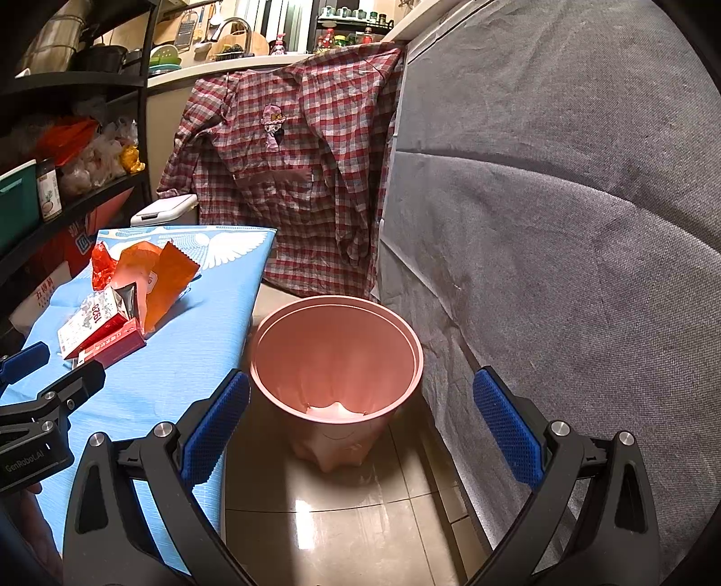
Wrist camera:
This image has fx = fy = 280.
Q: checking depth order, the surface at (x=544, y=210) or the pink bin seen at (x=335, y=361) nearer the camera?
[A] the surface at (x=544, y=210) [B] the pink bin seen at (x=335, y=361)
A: A
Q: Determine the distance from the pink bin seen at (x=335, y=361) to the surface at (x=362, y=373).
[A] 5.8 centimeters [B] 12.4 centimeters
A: A
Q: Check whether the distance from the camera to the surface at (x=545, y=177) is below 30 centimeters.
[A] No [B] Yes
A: B
